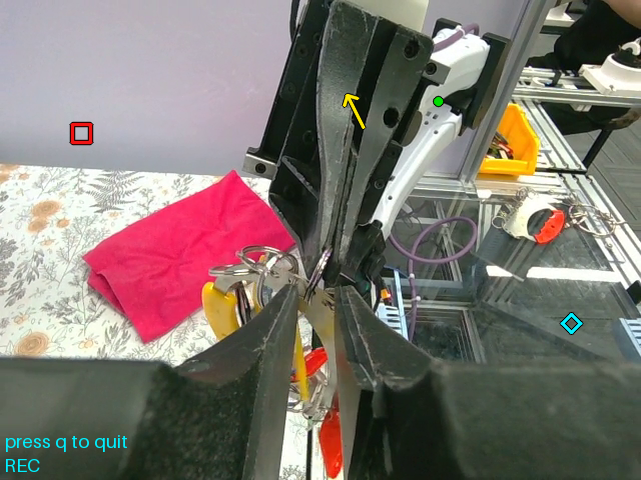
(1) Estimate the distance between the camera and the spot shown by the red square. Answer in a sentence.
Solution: The z-distance from the camera to the spot shown by the red square is 75.1 cm.
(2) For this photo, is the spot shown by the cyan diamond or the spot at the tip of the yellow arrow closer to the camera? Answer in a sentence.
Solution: Comparing the spot shown by the cyan diamond with the spot at the tip of the yellow arrow, the nearer to the camera is the spot at the tip of the yellow arrow.
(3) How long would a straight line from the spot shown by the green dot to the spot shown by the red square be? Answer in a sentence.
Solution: The estimated distance from the spot shown by the red square to the spot shown by the green dot is 67.8 cm.
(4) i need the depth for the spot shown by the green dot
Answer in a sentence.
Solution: In camera coordinates, the spot shown by the green dot has a depth of 44.9 cm.
